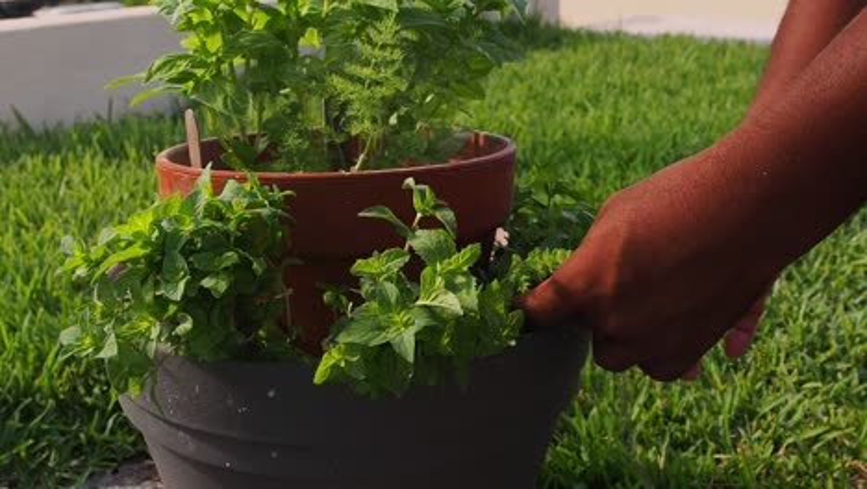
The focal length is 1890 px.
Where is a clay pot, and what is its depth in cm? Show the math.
Location: (349, 197)
Endpoints: (160, 193), (512, 193)
Span in the image = 512 - 160 = 352 px
Physical span: about 24.1 cm
Distance from the camera = focal length * physical span / span in the image = 1890 * 24.1 / 352 = 129.4 cm
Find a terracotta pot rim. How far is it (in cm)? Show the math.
Location: (419, 169)
Endpoints: (160, 165), (512, 150)
Span in the image = sqrt((512 - 160)^2 + (165 - 150)^2) = 352 px
Physical span: about 25.3 cm
Distance from the camera = focal length * physical span / span in the image = 1890 * 25.3 / 352 = 135.8 cm
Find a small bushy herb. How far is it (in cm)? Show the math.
Location: (184, 282)
Endpoints: (65, 345), (284, 226)
Span in the image = sqrt((284 - 65)^2 + (345 - 226)^2) = 249 px
Physical span: about 16.0 cm
Distance from the camera = focal length * physical span / span in the image = 1890 * 16.0 / 249 = 121.4 cm
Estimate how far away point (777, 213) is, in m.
1.17
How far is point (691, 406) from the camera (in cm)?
171.6
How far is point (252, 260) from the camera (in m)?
1.21
